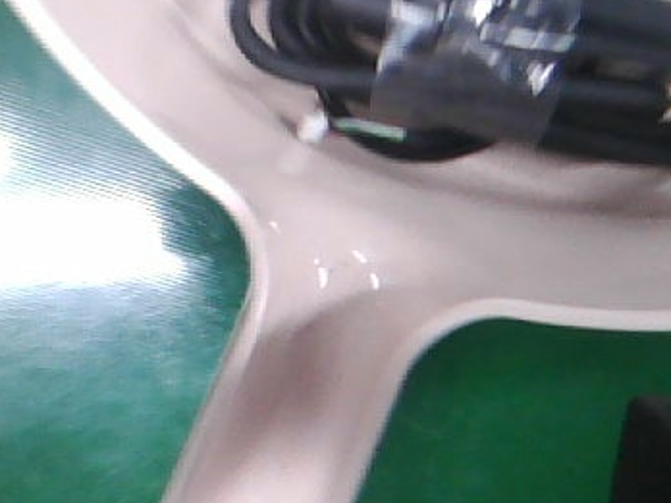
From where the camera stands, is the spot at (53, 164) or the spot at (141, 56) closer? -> The spot at (141, 56)
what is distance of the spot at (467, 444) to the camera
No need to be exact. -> Roughly 241mm
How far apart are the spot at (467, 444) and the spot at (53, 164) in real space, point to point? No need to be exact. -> Roughly 123mm
